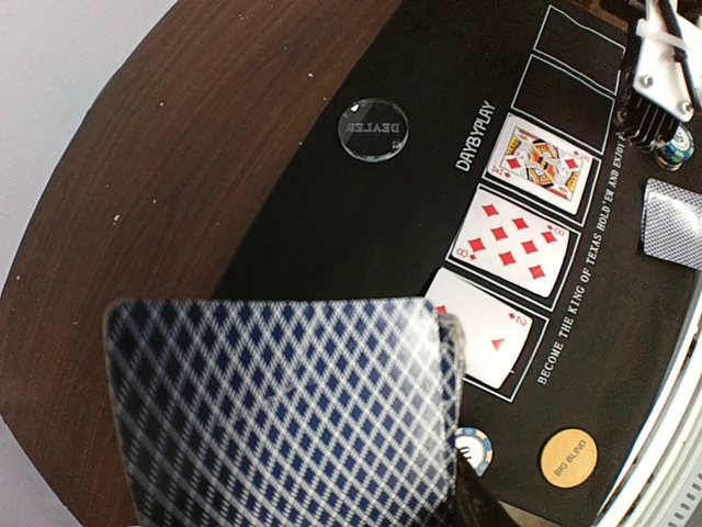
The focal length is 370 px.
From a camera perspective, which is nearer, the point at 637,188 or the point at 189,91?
the point at 637,188

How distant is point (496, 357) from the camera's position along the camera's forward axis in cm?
26.1

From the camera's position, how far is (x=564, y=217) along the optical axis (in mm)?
272

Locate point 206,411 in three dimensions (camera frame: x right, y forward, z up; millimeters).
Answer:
(-23, 48, -20)

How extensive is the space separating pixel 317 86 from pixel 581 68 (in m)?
0.266

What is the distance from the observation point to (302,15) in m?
0.342

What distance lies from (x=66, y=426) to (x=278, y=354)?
17.64 inches

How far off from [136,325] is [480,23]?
40.3 centimetres

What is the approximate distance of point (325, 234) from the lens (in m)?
0.294

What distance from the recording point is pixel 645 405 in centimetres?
23.2

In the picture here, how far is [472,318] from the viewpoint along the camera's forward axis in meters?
0.268

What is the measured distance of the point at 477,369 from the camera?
262mm

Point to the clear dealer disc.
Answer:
(372,129)

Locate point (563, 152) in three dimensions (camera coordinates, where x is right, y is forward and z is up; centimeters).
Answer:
(17.7, 27.9, 10.7)

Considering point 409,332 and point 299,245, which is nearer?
point 409,332

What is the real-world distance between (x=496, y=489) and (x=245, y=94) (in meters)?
0.425

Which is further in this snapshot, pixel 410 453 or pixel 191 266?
pixel 191 266

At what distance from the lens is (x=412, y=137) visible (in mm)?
299

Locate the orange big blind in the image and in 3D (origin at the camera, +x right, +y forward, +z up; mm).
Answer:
(566, 456), at (162, 237, -144)
